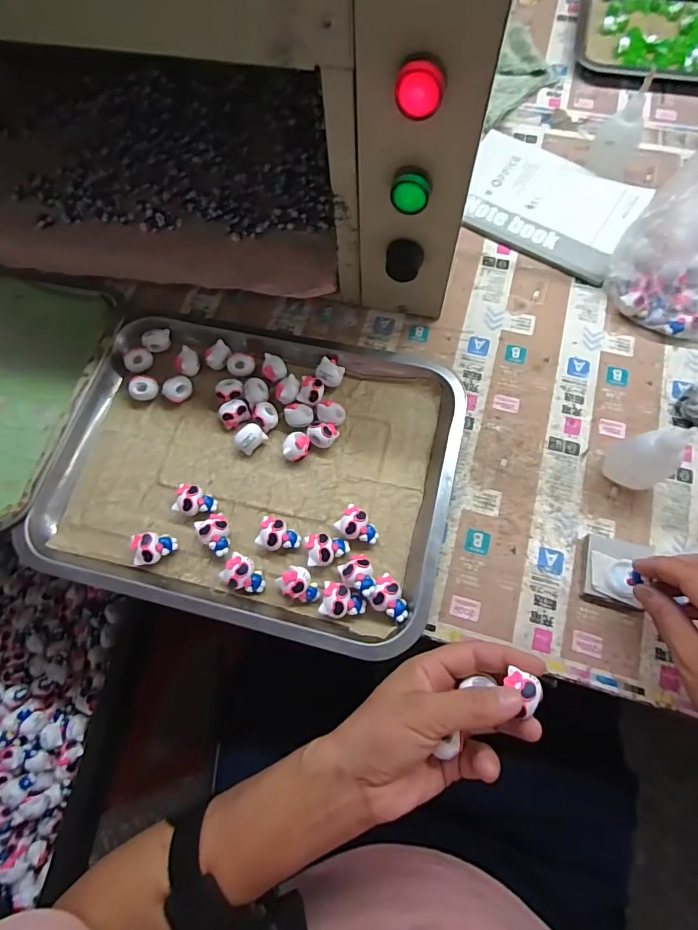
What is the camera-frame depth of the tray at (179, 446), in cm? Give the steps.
Opposite edges: (65, 434), (446, 529)
Physical size parallel to the image plane ~ 34.7 cm
Apparent size = sqrt((446 - 65)**2 + (529 - 434)**2) = 393 px
Focal length ~ 460 px
Distance from the camera = focal length * physical size / apparent size = 460 * 34.7 / 393 = 40.6 cm
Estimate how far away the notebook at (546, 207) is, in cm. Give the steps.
Opposite edges: (476, 155), (639, 216)
Physical size parallel to the image plane ~ 19.0 cm
Apparent size = sqrt((639 - 476)**2 + (216 - 155)**2) = 174 px
Distance from the camera = focal length * physical size / apparent size = 460 * 19.0 / 174 = 50.2 cm
